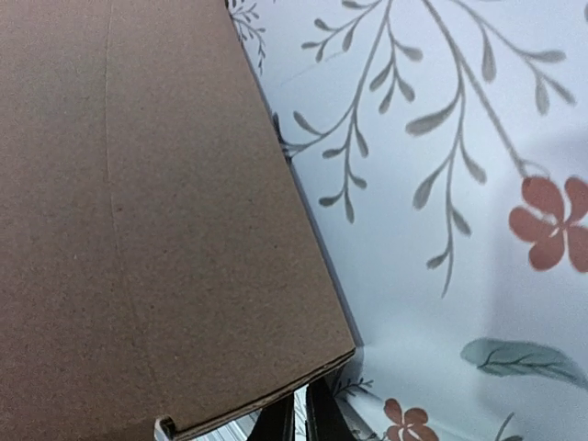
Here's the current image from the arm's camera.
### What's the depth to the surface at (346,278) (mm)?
81 mm

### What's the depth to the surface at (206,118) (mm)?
79 mm

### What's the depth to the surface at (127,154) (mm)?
62 mm

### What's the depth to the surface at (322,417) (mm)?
67 mm

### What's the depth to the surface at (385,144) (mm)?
68 mm

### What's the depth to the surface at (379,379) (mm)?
74 mm

